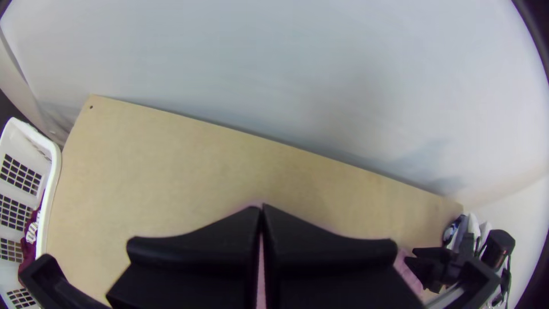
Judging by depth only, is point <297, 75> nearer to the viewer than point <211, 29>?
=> No
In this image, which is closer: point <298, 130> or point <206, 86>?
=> It's point <206, 86>.
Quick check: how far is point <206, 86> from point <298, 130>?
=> I'd say 6.5 inches.
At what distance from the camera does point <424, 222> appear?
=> That's 14.0 inches.
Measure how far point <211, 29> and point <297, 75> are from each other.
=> Around 4.6 inches.
